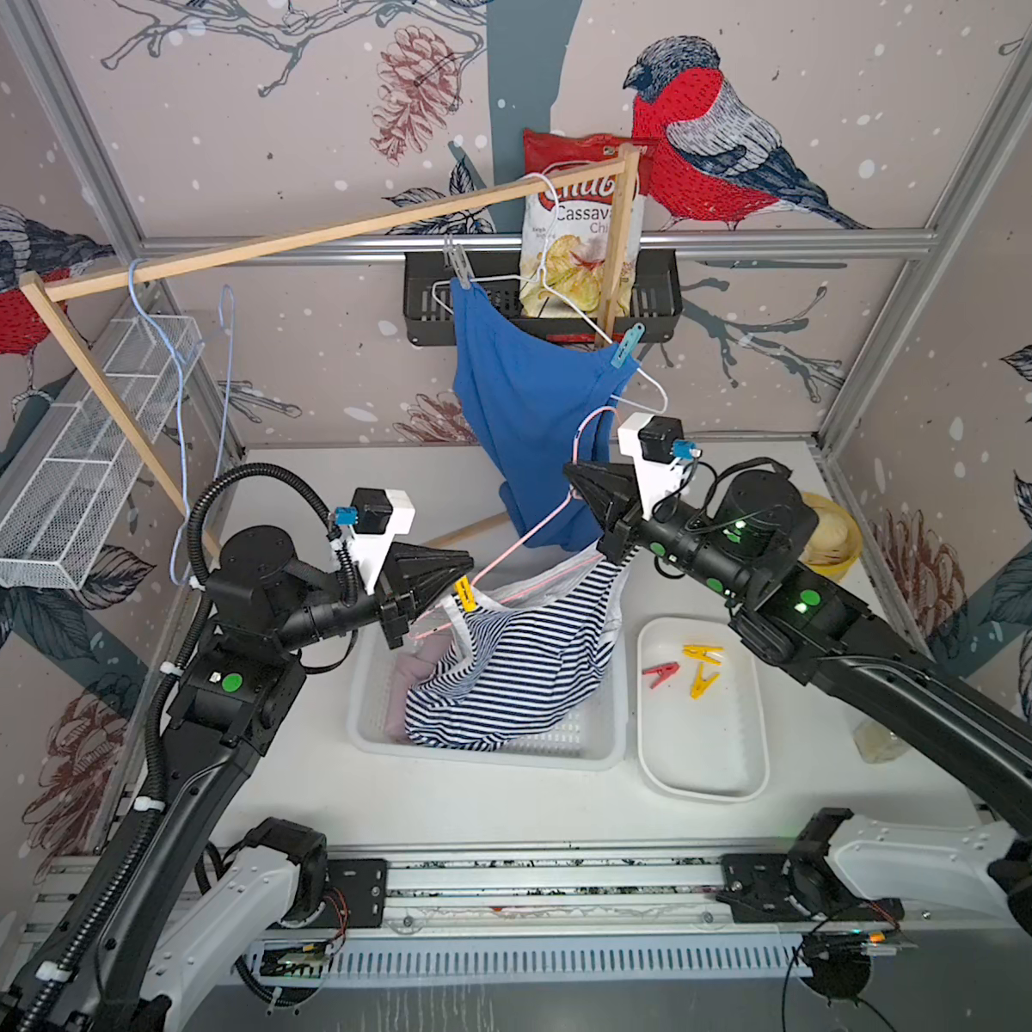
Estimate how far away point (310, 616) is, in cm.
54.8
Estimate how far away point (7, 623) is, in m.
0.723
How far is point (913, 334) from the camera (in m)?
1.033
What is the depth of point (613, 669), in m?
0.833
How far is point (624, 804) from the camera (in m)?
0.821
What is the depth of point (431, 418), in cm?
124.2
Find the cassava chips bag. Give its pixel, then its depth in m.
(568, 234), 0.870 m
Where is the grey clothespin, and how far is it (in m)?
(457, 254), 0.796 m
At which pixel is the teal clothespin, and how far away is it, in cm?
(626, 350), 71.7 cm
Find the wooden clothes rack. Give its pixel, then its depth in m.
(40, 290), 0.531 m
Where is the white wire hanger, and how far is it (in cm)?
(541, 276), 91.4 cm
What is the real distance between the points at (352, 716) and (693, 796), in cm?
43.5
